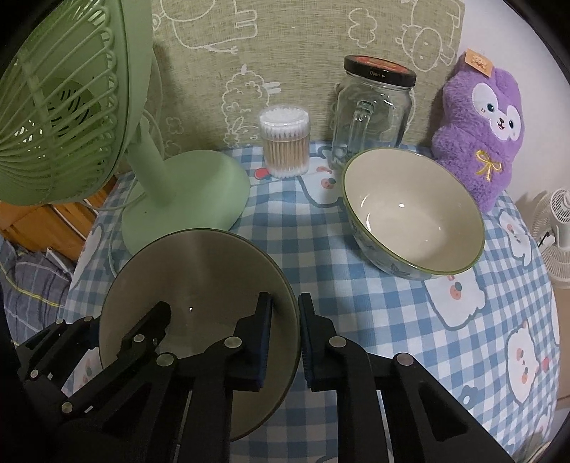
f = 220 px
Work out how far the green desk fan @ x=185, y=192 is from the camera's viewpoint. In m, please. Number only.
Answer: 0.221
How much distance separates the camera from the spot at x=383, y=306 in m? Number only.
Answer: 0.166
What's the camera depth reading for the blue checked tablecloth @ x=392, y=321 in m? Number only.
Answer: 0.159
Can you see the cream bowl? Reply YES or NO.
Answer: YES
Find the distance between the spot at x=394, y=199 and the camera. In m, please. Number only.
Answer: 0.180
